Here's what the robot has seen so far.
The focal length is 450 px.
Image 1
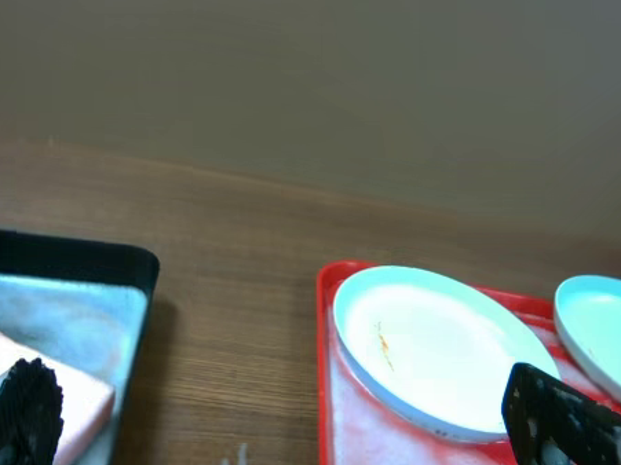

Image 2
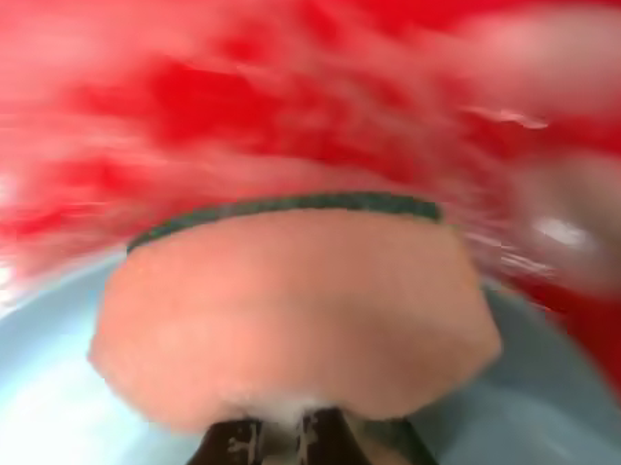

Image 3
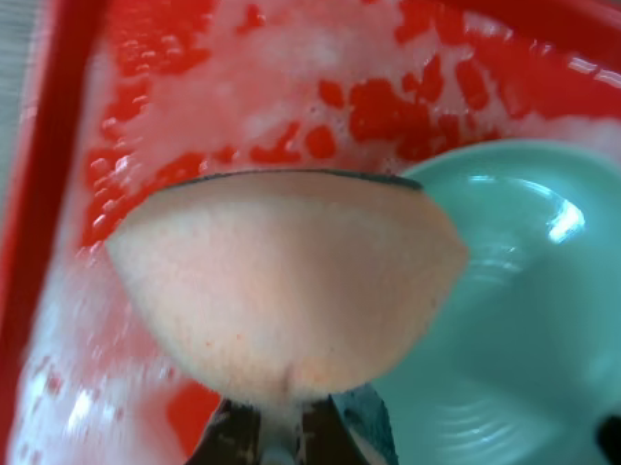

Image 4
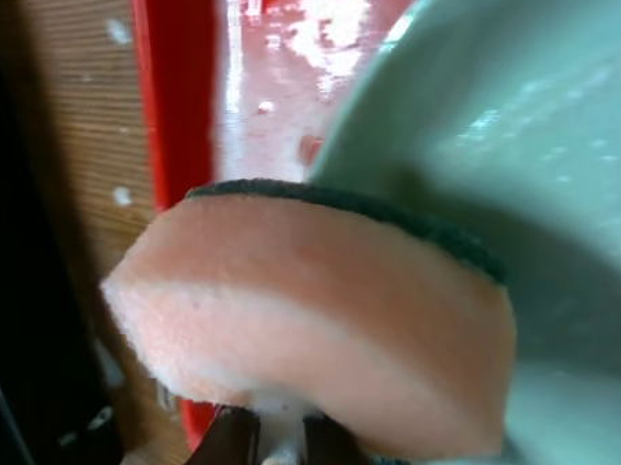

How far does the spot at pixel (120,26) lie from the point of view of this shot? 12.2cm
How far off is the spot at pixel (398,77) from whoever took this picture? 8.0cm
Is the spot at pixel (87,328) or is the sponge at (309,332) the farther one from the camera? The spot at pixel (87,328)
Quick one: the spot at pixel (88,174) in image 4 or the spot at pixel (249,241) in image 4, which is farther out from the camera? The spot at pixel (88,174) in image 4
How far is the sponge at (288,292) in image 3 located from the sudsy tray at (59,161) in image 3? 10.5cm
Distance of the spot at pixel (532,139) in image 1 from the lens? 62.6cm
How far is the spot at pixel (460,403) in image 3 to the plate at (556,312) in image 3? 5.6cm
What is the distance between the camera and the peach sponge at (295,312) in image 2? 7.6cm
